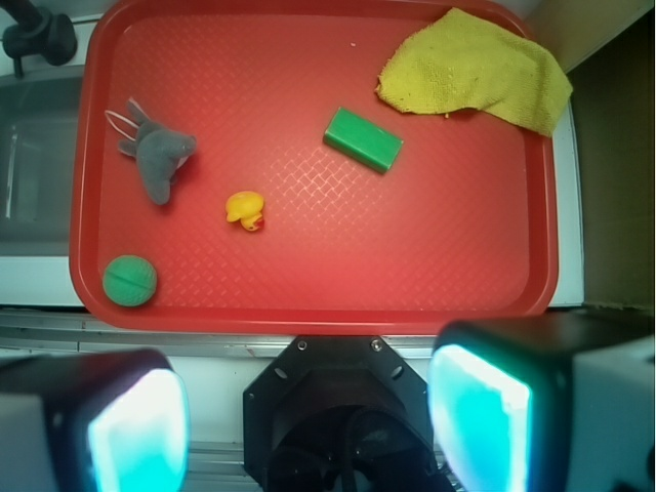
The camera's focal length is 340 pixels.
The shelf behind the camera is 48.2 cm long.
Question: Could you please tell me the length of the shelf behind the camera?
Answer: 48.2 cm

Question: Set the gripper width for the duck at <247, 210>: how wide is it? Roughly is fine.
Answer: 28 mm

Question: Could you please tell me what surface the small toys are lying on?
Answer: A red plastic tray

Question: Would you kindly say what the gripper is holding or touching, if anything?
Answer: The gripper isn't holding or touching anything.

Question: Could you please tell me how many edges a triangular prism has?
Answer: Nine edges

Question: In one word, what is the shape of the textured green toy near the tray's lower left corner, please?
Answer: Round

